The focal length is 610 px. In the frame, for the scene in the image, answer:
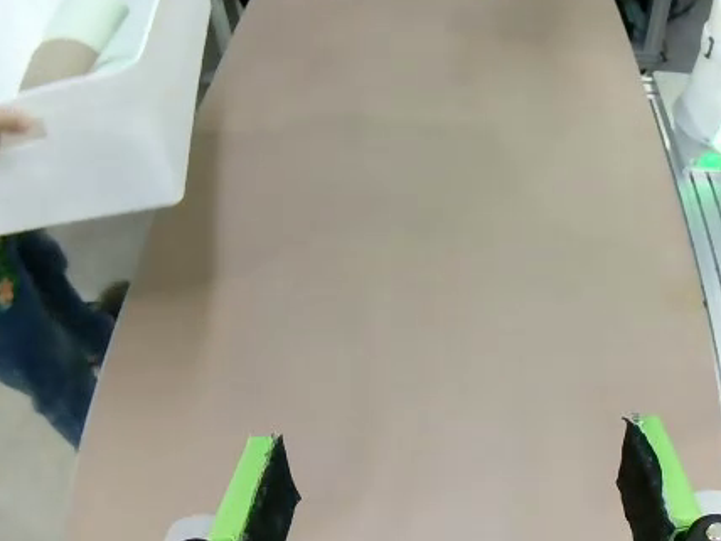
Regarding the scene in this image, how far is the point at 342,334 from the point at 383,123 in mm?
297

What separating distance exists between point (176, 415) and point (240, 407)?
0.209 ft

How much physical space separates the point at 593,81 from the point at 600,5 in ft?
0.716

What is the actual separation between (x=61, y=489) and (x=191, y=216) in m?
1.136

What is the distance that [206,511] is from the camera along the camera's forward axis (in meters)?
0.492

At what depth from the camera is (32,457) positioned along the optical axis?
1476 mm

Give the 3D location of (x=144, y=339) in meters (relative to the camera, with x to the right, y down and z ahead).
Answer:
(-0.223, 0.071, 0.600)

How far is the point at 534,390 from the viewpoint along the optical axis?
1.726 feet

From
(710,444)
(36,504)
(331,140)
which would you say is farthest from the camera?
(36,504)

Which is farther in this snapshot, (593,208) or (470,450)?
(593,208)

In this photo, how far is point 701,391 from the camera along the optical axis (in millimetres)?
502

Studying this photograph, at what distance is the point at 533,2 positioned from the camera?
88.8 cm

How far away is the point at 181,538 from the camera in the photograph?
0.101 metres

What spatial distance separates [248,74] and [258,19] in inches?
6.04

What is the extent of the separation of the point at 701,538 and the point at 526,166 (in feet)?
2.100

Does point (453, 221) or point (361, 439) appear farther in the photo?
point (453, 221)

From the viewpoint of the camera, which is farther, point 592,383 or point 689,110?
point 689,110

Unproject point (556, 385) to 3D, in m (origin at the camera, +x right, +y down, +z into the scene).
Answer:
(0.176, 0.104, 0.526)

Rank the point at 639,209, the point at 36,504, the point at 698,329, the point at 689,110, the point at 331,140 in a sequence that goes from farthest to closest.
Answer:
the point at 36,504
the point at 689,110
the point at 331,140
the point at 639,209
the point at 698,329

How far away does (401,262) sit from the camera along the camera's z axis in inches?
24.50

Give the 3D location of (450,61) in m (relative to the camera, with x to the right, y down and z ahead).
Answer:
(0.123, -0.290, 0.809)

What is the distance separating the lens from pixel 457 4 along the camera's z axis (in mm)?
900

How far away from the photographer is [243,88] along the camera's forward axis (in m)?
0.821
